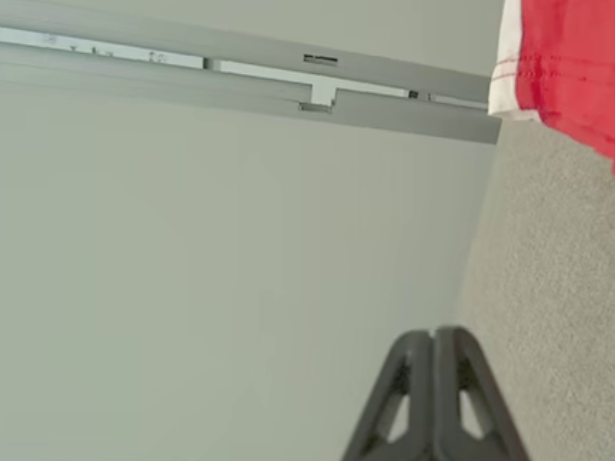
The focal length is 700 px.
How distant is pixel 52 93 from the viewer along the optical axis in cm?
78.7

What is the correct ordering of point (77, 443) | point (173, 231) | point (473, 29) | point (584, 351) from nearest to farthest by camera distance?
1. point (584, 351)
2. point (473, 29)
3. point (173, 231)
4. point (77, 443)

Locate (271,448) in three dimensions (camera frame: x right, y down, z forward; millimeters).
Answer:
(-50, 310, 995)

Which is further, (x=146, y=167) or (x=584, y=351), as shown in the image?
(x=146, y=167)

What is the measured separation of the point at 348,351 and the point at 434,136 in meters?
0.308

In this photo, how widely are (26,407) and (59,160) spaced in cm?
35.0

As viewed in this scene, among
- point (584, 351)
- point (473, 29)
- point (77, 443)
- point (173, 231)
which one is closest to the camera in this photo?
point (584, 351)

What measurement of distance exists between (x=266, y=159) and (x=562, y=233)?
20.84 inches

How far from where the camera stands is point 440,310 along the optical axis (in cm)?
88.9

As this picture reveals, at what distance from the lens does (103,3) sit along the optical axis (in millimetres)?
753

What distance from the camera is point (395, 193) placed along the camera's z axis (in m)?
0.835

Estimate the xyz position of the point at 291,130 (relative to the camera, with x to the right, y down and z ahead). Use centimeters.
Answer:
(-1.5, -11.0, 80.5)

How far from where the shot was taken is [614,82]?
18.2cm

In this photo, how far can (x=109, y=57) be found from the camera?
763 millimetres

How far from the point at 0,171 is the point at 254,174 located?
0.889 ft

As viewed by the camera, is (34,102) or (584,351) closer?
(584,351)

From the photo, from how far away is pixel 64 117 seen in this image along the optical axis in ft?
2.618

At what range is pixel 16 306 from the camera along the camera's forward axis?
2.934 feet

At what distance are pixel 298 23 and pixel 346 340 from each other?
15.58 inches

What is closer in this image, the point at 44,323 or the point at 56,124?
the point at 56,124

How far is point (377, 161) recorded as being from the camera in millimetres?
820

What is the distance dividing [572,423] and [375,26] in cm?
55.7

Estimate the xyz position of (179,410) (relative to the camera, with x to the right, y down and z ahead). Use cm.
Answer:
(-17.0, 24.2, 96.1)
